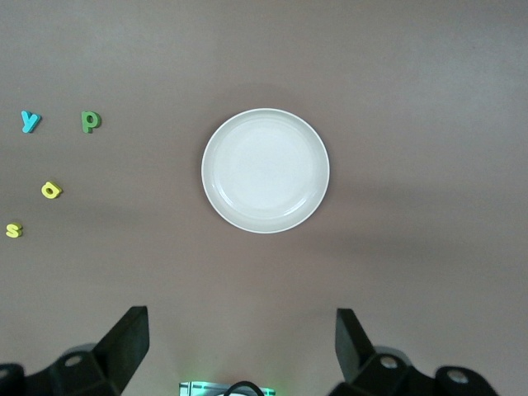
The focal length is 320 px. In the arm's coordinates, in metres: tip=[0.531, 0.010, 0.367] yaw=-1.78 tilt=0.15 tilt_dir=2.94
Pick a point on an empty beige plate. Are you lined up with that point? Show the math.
Empty beige plate: pixel (266, 172)
Where the gripper would land: (256, 176)
Gap right in the picture ≈ 0.016 m
Gap up in the picture ≈ 0.006 m
Picture right, in the arm's axes = (cos(yaw), sin(yaw)) = (cos(-1.78), sin(-1.78)) = (-0.208, -0.978)
Picture up, in the arm's axes = (-sin(yaw), cos(yaw)) = (0.978, -0.208)
Move = gap right · picture right + gap up · picture up = 0.016 · (-0.208, -0.978) + 0.006 · (0.978, -0.208) = (0.003, -0.017) m
Target = tip + move = (0.531, 0.010) + (0.003, -0.017) = (0.534, -0.007) m
Length of the move = √(0.003² + (-0.017)²) = 0.017 m
Lined up (within 0.02 m)? 0.017 < 0.02, so yes
